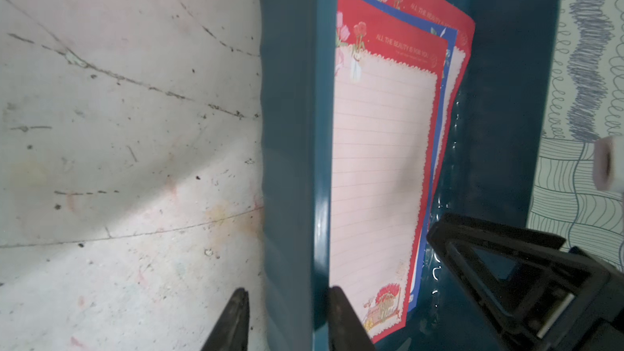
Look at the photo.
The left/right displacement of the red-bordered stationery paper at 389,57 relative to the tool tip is 2.9 inches to the right.
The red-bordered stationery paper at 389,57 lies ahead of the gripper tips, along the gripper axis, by 5.5 inches.
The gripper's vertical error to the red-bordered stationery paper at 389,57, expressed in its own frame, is 2.3 inches up.
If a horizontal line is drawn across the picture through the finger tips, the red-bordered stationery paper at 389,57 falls above it.
